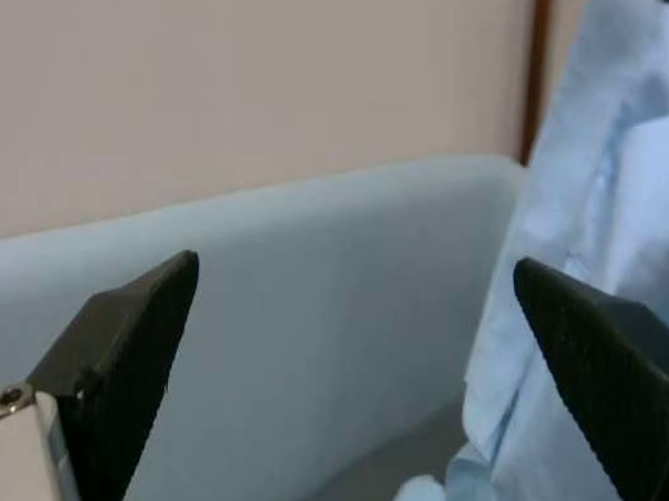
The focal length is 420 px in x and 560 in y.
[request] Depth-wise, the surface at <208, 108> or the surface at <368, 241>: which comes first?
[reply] the surface at <208, 108>
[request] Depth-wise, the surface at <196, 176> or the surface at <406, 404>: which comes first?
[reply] the surface at <196, 176>
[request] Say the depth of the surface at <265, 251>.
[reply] 59.4 cm
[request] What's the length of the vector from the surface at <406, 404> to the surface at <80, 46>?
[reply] 63.1 cm
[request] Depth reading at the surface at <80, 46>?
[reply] 50.0 cm
